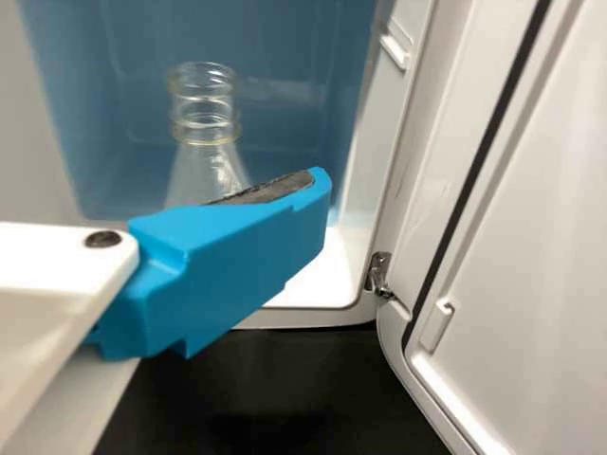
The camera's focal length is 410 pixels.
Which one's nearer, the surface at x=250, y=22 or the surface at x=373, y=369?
the surface at x=373, y=369
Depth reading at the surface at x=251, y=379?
26.3 centimeters
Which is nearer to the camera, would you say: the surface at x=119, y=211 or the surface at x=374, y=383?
the surface at x=374, y=383
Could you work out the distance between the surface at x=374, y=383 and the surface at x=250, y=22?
30.0 centimeters
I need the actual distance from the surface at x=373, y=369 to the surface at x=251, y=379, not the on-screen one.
8.0 centimeters
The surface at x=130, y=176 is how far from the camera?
37.2 centimeters
